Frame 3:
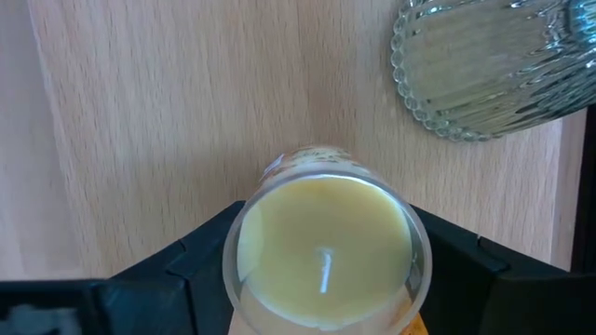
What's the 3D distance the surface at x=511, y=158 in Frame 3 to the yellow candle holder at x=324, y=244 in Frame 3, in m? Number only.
0.095

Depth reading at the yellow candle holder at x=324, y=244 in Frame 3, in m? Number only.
0.080

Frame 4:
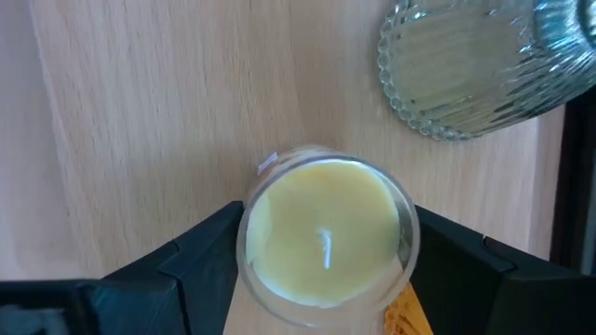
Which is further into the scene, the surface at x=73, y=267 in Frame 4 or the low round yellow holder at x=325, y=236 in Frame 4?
surface at x=73, y=267 in Frame 4

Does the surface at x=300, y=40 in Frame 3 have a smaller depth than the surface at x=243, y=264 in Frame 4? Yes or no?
No.

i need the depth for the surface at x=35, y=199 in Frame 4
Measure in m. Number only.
0.156

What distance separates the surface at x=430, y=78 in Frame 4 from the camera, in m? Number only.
0.104

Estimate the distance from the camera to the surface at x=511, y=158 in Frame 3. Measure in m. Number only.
0.124

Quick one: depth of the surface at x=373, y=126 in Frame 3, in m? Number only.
0.116

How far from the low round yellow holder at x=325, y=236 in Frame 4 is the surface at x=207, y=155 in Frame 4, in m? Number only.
0.057

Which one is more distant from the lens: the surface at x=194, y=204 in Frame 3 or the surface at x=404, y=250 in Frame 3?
surface at x=194, y=204 in Frame 3

